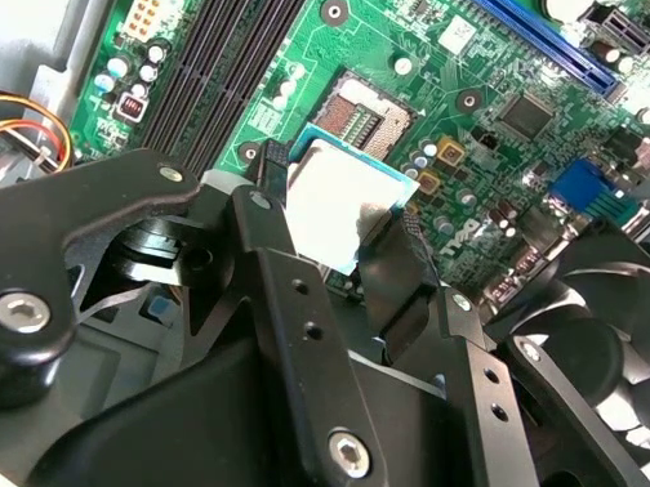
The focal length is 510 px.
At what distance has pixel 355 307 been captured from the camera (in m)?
0.306

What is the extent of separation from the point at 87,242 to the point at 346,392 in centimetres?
4.9

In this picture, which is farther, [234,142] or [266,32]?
[234,142]

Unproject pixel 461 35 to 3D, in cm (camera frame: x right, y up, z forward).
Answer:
(5.9, 9.1, 22.3)

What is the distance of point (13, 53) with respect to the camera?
0.225 meters

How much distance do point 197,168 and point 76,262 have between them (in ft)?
0.549

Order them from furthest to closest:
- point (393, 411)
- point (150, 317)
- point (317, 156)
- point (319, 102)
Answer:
1. point (150, 317)
2. point (319, 102)
3. point (317, 156)
4. point (393, 411)

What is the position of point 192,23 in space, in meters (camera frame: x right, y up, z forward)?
(-0.055, 0.091, 0.208)

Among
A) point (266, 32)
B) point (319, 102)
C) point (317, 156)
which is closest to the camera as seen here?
point (317, 156)

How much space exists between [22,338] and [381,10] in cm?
19.9

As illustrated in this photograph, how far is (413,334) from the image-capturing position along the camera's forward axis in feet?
0.409

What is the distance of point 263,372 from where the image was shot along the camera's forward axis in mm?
77

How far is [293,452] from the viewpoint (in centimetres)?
6.3

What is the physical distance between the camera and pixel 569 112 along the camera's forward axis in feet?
0.805

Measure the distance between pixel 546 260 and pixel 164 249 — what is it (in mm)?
199

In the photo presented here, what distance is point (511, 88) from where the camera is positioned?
0.237 meters

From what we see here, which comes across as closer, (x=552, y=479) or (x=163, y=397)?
(x=163, y=397)

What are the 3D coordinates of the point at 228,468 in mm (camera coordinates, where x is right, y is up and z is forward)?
(-12, -28, 63)

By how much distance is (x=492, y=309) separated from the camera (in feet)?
0.972

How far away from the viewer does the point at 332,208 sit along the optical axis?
15.9cm

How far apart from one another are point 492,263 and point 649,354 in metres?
0.113

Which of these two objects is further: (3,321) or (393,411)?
(393,411)

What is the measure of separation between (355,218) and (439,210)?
0.401 ft
